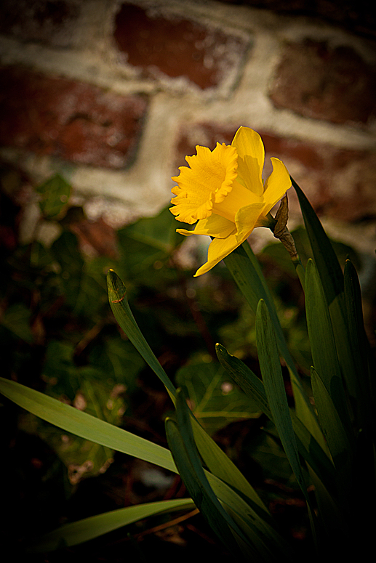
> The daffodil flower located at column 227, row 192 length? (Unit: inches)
3.1
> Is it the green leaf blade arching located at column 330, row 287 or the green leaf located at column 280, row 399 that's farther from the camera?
green leaf blade arching
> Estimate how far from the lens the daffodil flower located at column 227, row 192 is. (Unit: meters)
0.221
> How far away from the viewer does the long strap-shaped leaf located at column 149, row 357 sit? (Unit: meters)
0.226
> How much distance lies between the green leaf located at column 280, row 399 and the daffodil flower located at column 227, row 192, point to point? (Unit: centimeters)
10.3
